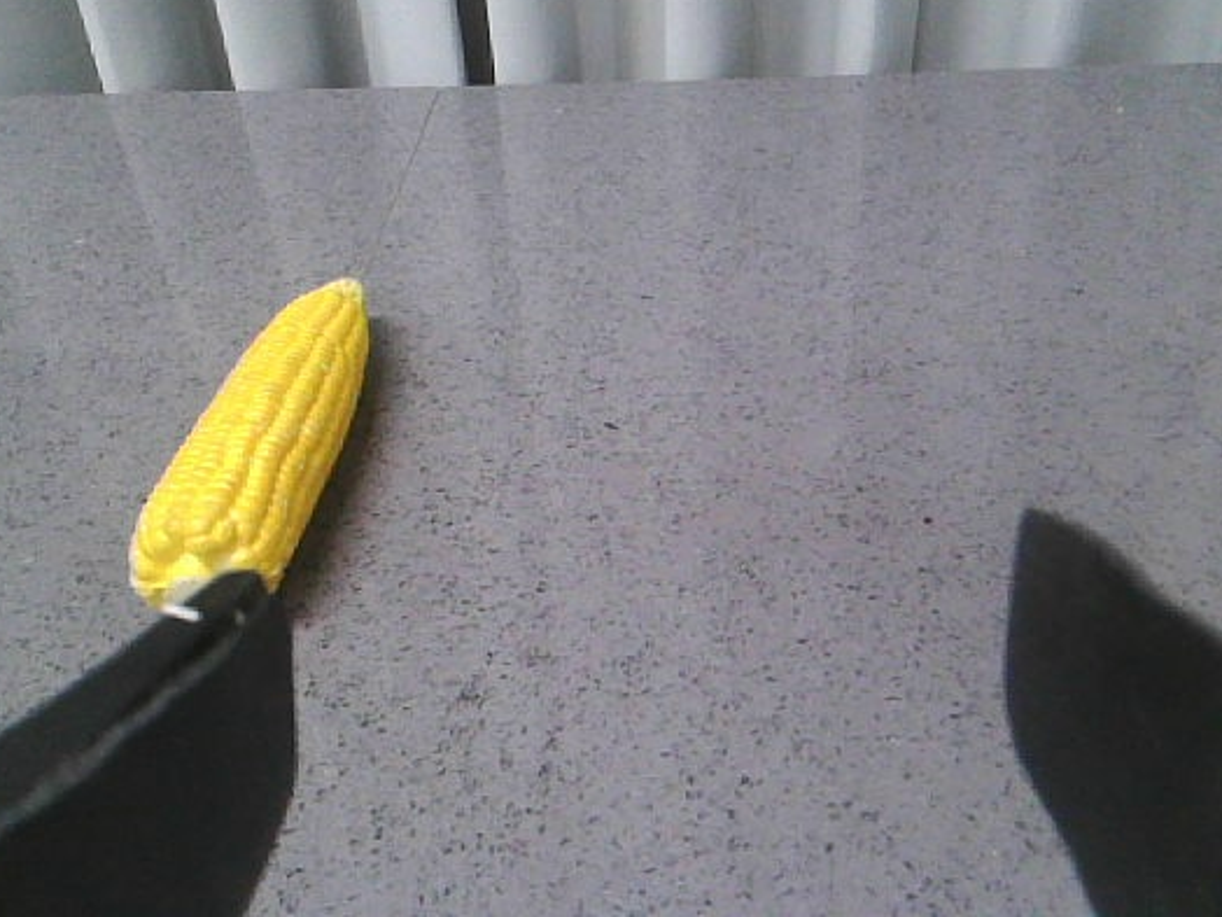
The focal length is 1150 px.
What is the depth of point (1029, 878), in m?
0.30
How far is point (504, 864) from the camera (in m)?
0.30
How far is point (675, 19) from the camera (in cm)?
72.9
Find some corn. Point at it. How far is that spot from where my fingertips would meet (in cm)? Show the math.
Where the fingertips would meet: pixel (663, 645), depth ≈ 11.7 cm
Corn: pixel (234, 498), depth ≈ 35.6 cm
Forward = object depth − fingertip depth = 35.6 − 11.7 = 23.9 cm
Right of the fingertips ≈ -12.7 cm
Down from the fingertips ≈ 2.0 cm
Distance = √(forward² + right² + down²) = √(23.9² + (-12.7)² + 2.0²) = 27.1 cm
